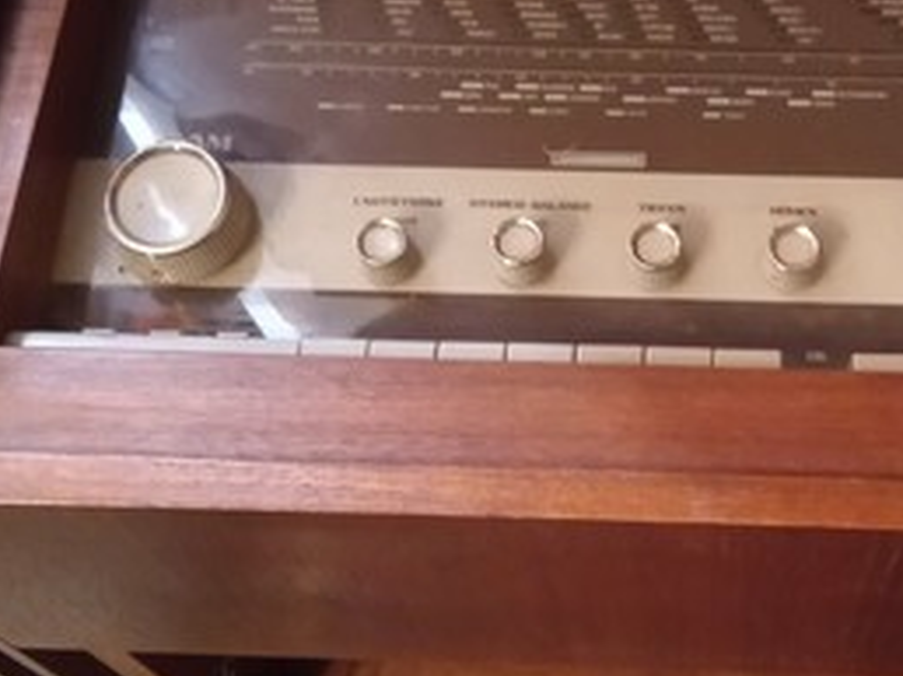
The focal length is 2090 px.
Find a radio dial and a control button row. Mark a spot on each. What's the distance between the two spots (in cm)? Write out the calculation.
Radio dial: pixel (176, 211), depth ≈ 70.7 cm
Control button row: pixel (222, 222), depth ≈ 70.1 cm
Gap in the image plane ≈ 1.7 cm
Depth gap = 70.7 - 70.1 = 0.6 cm
Straight-line distance = sqrt(gap in the image plane^2 + depth gap^2) = sqrt(1.7^2 + 0.6^2) = 1.8 cm
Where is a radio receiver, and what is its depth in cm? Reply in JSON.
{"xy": [610, 75], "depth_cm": 73.8}
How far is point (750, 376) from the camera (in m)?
0.66
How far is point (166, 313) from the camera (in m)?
0.70
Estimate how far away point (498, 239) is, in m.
0.70
